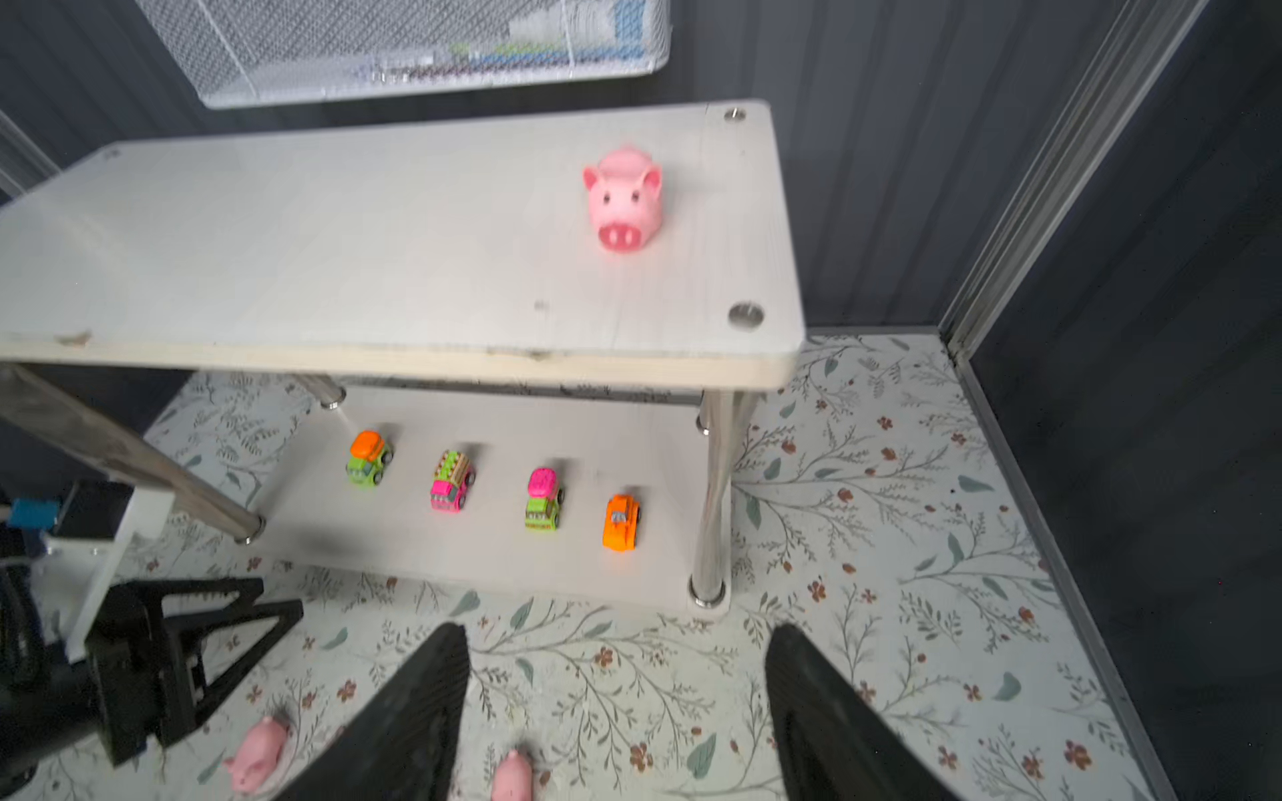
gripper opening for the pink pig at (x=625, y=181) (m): 0.029
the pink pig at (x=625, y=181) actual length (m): 0.042
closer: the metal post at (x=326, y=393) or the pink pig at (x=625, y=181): pink pig
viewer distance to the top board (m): 0.215
